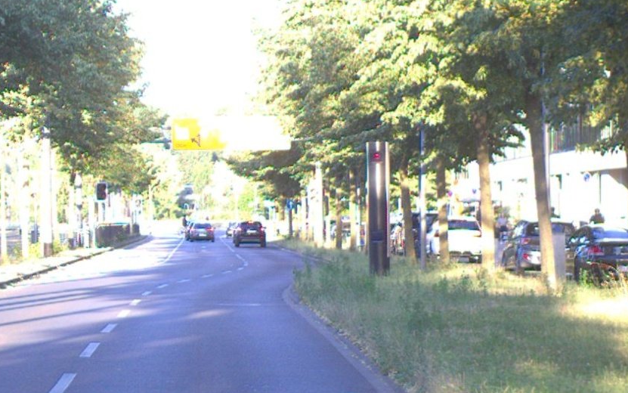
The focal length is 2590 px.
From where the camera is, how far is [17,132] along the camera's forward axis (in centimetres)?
7657

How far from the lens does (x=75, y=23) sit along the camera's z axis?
185ft

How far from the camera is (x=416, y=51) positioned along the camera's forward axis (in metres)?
53.6

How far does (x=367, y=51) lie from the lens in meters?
54.1
